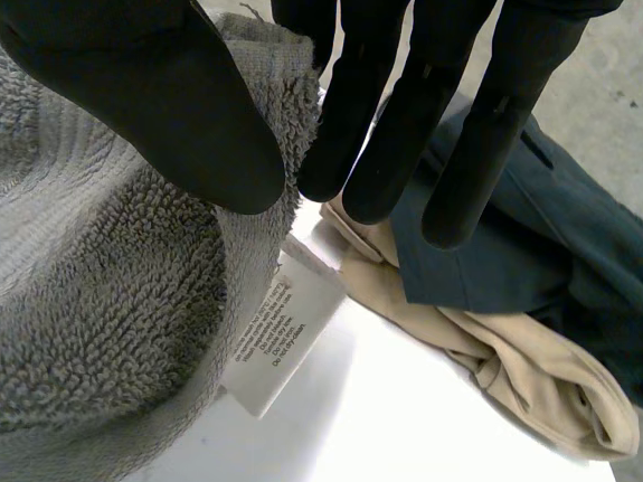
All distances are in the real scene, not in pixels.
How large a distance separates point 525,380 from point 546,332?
0.107 ft

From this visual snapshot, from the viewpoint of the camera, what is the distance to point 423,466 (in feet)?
0.73

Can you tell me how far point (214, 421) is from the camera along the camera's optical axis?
0.18m

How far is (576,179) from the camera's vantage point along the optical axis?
0.793 feet

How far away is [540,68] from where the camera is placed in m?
0.10

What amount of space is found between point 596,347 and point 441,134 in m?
0.15

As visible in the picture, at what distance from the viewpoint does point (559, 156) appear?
0.25 m

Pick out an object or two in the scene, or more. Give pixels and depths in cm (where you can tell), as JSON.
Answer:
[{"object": "crumpled beige garment", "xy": [495, 357], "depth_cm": 28.1}, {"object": "dark blue-black garment", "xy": [563, 252], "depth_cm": 23.9}, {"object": "white care label", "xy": [277, 333]}]

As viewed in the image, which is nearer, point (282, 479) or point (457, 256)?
point (282, 479)

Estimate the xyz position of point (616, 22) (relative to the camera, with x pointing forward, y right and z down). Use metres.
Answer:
(0.544, 0.365, -0.270)

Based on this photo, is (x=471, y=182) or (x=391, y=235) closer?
(x=471, y=182)

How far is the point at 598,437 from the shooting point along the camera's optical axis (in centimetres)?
25.8

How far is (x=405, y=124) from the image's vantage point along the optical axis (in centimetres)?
12.1

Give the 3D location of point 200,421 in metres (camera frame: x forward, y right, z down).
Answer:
(0.179, -0.049, 0.074)

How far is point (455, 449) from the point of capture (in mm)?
243

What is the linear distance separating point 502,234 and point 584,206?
42 millimetres

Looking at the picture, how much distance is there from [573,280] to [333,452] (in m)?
0.15

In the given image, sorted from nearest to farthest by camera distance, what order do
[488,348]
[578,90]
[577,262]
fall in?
[577,262] < [488,348] < [578,90]
